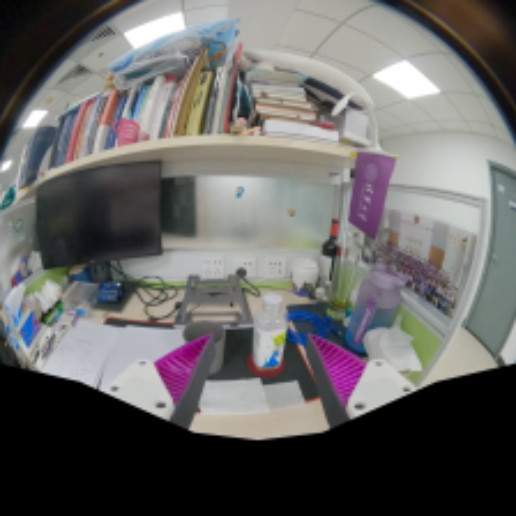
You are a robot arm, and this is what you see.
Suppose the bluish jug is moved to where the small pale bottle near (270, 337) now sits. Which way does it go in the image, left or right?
left
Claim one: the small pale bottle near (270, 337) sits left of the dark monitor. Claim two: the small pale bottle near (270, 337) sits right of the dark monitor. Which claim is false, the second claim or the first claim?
the first claim
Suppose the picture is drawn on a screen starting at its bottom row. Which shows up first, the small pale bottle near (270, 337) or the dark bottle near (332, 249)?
the small pale bottle
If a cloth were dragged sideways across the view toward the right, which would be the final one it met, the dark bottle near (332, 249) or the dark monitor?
the dark bottle
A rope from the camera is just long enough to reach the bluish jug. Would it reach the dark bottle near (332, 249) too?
no
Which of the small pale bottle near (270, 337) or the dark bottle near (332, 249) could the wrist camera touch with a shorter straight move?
the small pale bottle
